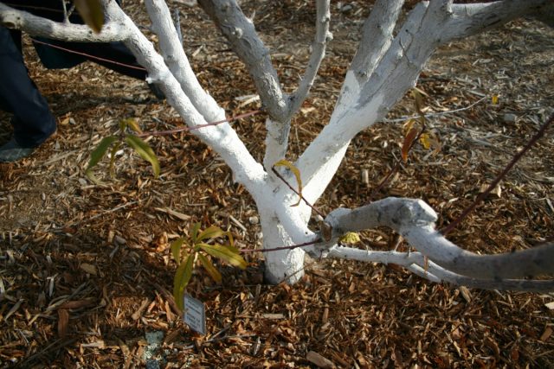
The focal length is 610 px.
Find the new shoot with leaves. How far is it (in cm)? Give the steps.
Pixel: (202, 255)
Opposite edges: (173, 279), (230, 233)
Size in pixels = √((230 - 173)² + (279 - 233)²) = 73 px
Actual size ≈ 16.7 cm
Depth = focal length · actual size / size in pixels = 610 · 16.7 / 73 = 139.5 cm
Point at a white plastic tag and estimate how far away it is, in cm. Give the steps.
Pixel: (195, 314)
Opposite edges: (188, 294), (201, 334)
Size in pixels = √((201 - 188)² + (334 - 294)²) = 42 px
Actual size ≈ 12.2 cm
Depth = focal length · actual size / size in pixels = 610 · 12.2 / 42 = 177.2 cm
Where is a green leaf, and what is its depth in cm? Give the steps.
Pixel: (182, 279)
Opposite edges: (177, 305), (189, 255)
Size in pixels = √((189 - 177)² + (305 - 255)²) = 51 px
Actual size ≈ 11.3 cm
Depth = focal length · actual size / size in pixels = 610 · 11.3 / 51 = 135.2 cm
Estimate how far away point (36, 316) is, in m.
1.88
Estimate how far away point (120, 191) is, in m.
2.24
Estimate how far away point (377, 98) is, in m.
1.48
